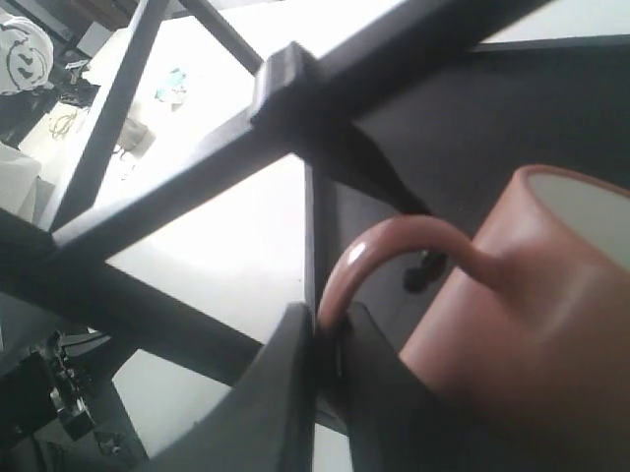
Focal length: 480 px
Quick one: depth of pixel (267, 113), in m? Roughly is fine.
0.09 metres.

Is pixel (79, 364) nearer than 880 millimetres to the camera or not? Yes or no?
Yes.

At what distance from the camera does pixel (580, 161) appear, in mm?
226 millimetres.

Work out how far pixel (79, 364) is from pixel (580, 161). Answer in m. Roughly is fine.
0.43 metres.

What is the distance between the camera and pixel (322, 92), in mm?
92 millimetres.

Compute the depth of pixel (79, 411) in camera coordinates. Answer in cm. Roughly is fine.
39 centimetres.

